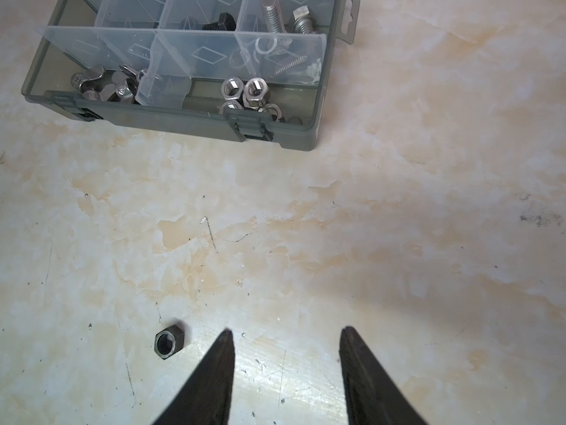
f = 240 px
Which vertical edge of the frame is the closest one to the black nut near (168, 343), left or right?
left

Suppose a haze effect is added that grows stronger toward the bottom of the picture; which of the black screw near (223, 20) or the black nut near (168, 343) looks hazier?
the black nut

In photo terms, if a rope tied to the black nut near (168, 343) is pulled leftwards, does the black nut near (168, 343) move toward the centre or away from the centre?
away from the centre

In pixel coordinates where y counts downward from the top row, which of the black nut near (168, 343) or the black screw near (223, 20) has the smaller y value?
the black screw

